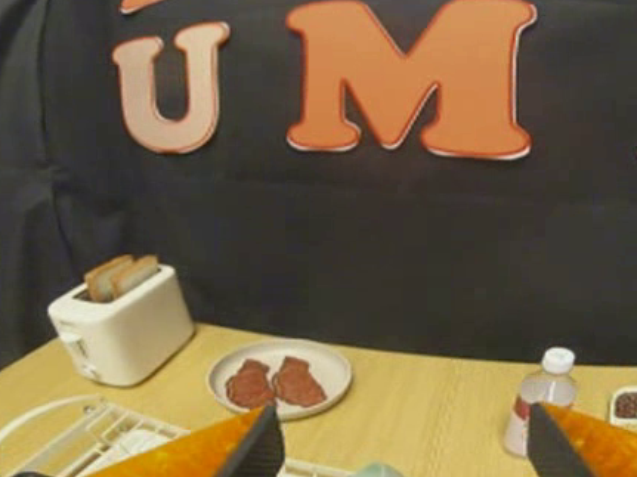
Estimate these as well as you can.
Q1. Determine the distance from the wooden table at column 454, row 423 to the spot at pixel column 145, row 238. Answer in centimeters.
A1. About 70.2 centimeters.

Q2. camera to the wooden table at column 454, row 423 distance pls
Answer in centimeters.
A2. About 48.0 centimeters.

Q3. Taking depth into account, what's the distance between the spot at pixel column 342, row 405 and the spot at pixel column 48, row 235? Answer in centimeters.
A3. About 68.7 centimeters.

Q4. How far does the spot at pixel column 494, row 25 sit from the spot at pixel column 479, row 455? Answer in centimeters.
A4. About 56.7 centimeters.

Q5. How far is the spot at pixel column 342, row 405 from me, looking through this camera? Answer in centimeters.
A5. About 53.4 centimeters.

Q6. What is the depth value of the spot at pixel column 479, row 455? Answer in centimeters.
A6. About 42.2 centimeters.

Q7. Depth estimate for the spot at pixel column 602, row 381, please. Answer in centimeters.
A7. About 48.3 centimeters.

